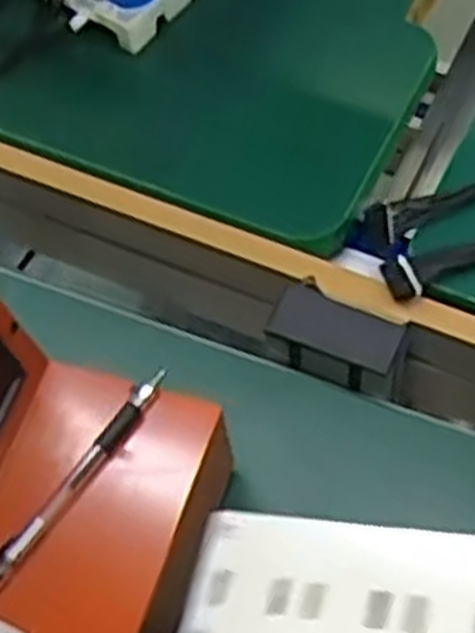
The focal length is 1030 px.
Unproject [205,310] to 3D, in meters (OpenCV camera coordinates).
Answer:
(-0.022, -0.004, 0.741)

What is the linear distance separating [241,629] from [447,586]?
85 mm

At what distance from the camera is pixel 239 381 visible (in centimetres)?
64.6

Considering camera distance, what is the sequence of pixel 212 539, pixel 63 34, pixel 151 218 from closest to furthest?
1. pixel 212 539
2. pixel 151 218
3. pixel 63 34

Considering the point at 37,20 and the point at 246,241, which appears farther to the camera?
the point at 37,20

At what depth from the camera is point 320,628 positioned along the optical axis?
15.66 inches

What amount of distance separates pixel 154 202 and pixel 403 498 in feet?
0.82

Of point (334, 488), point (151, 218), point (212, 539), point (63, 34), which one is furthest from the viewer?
point (63, 34)

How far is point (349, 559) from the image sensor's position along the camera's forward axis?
40.8cm

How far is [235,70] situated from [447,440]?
324 millimetres

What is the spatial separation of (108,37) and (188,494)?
1.204ft

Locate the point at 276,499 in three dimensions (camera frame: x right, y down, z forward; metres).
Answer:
(0.024, 0.110, 0.616)

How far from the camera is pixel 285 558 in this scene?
420 mm

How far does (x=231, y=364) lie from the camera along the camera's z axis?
0.65 metres

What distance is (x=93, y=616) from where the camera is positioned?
0.50 metres

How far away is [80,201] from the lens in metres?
0.70

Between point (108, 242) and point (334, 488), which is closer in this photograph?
point (334, 488)

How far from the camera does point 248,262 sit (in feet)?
2.16

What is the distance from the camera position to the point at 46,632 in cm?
49.2

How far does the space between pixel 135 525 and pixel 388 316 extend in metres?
0.20

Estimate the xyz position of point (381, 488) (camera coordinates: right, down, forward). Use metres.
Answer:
(0.087, 0.103, 0.609)

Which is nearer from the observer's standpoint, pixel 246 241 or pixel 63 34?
pixel 246 241

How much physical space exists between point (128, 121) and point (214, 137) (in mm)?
62
